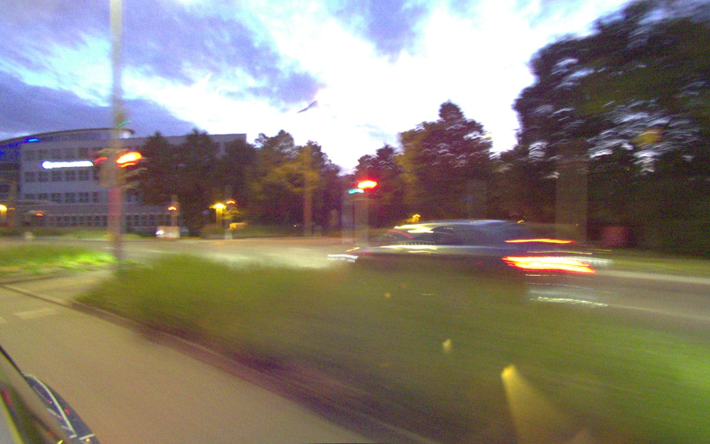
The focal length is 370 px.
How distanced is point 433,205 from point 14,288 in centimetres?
5062

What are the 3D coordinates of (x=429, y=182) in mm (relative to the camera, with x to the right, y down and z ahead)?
(6092, -2837, 27956)

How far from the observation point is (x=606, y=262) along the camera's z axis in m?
2.29

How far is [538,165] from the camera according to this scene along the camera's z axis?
20633mm

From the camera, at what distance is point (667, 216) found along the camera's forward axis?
13.7m

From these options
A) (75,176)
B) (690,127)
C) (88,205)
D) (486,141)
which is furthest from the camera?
(75,176)

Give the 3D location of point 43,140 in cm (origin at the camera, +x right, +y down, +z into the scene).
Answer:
(-5450, -1393, 6561)

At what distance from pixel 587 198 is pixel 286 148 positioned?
29664 millimetres

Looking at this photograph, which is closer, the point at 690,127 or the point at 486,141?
the point at 690,127

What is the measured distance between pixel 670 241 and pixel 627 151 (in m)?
9.42

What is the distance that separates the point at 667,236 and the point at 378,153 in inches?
1481

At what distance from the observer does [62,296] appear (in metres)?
7.49

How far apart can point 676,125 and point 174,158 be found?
47827 millimetres

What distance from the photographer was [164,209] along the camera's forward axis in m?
48.1

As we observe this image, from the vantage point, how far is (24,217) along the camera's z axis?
191ft

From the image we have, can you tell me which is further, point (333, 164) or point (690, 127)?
point (333, 164)

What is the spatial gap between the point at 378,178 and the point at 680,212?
38333mm

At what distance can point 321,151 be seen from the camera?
58.4 m

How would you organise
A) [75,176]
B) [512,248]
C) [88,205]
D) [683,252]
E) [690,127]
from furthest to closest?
[75,176]
[88,205]
[690,127]
[683,252]
[512,248]

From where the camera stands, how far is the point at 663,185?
14.0 meters

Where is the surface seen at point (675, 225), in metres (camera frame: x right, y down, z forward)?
(11.93, 0.17, 13.49)

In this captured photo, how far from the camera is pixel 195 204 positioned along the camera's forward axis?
155 feet

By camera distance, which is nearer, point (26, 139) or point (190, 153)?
point (190, 153)
